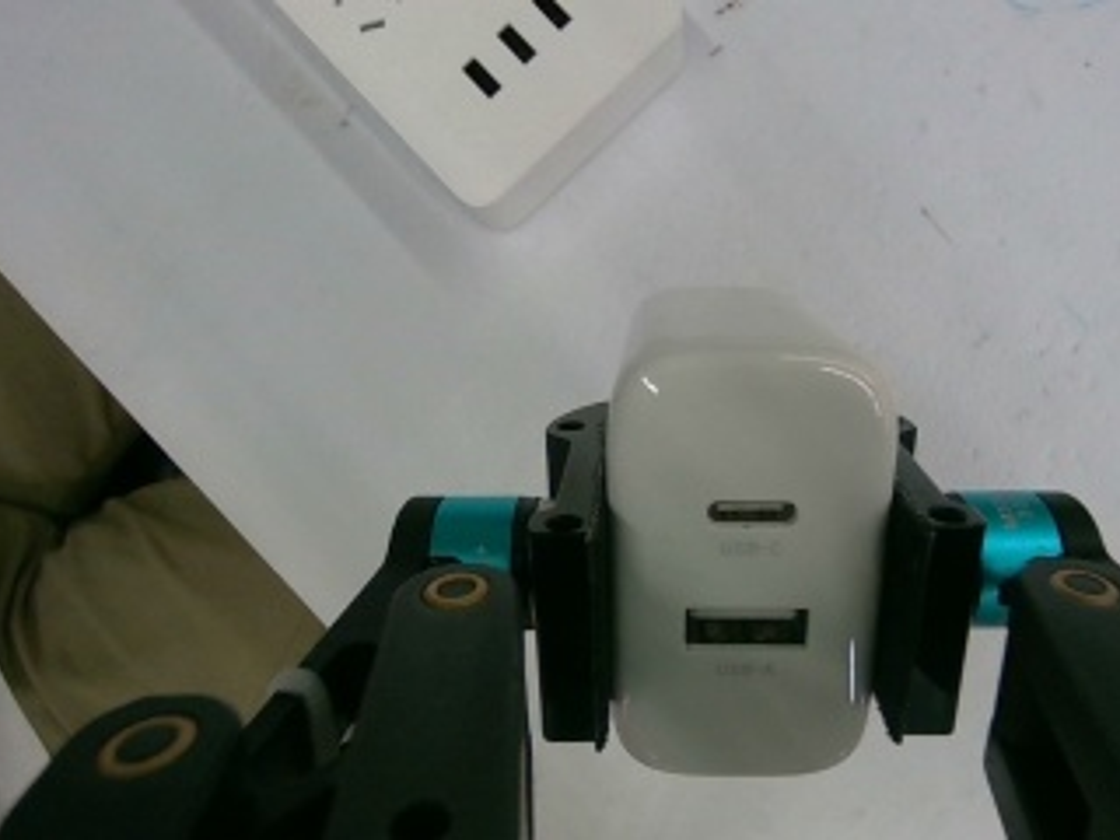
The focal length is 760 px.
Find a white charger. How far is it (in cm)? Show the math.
Location: (750, 411)
Edge pixels: (614, 533), (883, 533)
Apparent size = 883 − 614 = 269 px
Physical size ≈ 3.0 cm
Depth = focal length × physical size / apparent size = 760 × 3.0 / 269 = 8.5 cm
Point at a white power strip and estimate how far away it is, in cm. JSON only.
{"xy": [502, 82], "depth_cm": 21.8}
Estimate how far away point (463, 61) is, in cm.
21.8
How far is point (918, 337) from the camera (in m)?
0.246
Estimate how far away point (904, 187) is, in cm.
24.4
